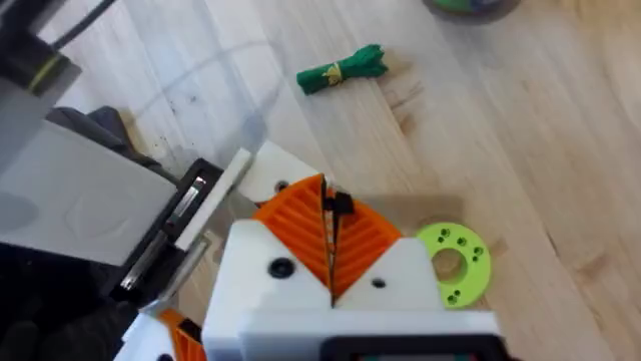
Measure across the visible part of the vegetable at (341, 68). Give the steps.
Physical size ~ 9.8 cm
Opposite edges: (296, 80), (383, 58)
Size in pixels = sqrt((383 - 296)**2 + (80 - 58)**2) = 90 px
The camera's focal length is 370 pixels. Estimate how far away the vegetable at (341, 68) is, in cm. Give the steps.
Depth = focal length * physical size / size in pixels = 370 * 9.8 / 90 = 40.3 cm
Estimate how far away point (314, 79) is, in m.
0.397
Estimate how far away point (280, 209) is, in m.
0.171
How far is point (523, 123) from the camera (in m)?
0.406
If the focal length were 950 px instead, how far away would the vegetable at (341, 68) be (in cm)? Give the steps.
Depth = focal length * physical size / size in pixels = 950 * 9.8 / 90 = 103.4 cm
